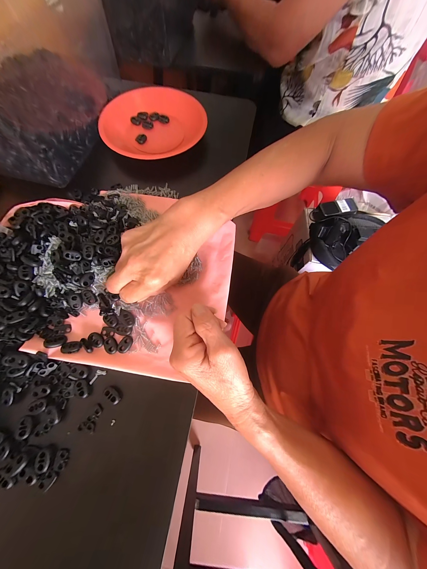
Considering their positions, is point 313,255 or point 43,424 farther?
point 313,255

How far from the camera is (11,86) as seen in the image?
27.8 centimetres

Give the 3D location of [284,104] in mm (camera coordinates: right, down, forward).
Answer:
(234, -589, 592)

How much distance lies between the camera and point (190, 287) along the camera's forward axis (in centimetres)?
25.8

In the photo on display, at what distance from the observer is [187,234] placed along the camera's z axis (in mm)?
207

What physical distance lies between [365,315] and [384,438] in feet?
0.364

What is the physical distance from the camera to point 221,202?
0.213 metres

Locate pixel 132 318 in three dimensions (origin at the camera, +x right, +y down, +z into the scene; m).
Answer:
(-0.107, 0.045, 0.239)

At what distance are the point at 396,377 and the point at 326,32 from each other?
71.2 cm

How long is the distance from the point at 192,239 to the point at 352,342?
217 mm

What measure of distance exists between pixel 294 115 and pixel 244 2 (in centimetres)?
27.4

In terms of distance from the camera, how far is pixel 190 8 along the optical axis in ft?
1.651

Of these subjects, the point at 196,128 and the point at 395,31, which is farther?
the point at 395,31

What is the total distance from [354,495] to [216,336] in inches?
8.17

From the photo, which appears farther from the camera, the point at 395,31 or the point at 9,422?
the point at 395,31

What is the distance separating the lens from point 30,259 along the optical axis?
23.7 centimetres

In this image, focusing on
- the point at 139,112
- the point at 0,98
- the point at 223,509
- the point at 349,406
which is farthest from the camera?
the point at 223,509

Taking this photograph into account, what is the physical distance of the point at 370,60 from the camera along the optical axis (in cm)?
41.7

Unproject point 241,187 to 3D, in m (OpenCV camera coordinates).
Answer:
(0.034, -0.117, 0.218)

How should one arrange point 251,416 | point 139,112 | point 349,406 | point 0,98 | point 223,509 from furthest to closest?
point 223,509, point 139,112, point 0,98, point 349,406, point 251,416

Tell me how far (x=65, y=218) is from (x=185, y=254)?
207 mm

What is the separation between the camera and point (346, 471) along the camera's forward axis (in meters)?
0.191

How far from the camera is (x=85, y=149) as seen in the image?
13.11 inches
